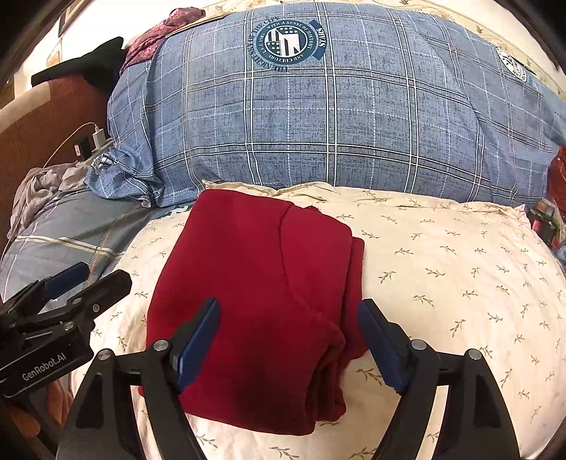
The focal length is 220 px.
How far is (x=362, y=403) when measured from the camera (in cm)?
14.0

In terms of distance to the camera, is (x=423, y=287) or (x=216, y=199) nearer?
(x=423, y=287)

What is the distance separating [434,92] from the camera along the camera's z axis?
27.0cm

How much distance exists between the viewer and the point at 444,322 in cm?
17.6

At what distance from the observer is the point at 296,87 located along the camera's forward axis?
335 millimetres

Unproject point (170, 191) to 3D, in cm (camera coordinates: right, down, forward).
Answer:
(-28.9, -12.5, 47.1)

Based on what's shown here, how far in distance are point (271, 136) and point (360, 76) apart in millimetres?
211

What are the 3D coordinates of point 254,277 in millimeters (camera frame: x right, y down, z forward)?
(-29, 32, 192)

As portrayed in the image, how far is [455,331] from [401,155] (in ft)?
1.023

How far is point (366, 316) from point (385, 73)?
424 millimetres

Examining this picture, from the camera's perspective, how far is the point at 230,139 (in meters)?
0.386

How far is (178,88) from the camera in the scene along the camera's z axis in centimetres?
36.0

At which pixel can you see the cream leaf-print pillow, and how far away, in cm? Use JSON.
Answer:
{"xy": [442, 269], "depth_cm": 22.7}

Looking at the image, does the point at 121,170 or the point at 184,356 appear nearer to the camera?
the point at 184,356

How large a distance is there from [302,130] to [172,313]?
1.168 ft

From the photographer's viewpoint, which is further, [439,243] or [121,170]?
[121,170]

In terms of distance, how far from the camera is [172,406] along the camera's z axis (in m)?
0.042

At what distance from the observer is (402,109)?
31.0cm
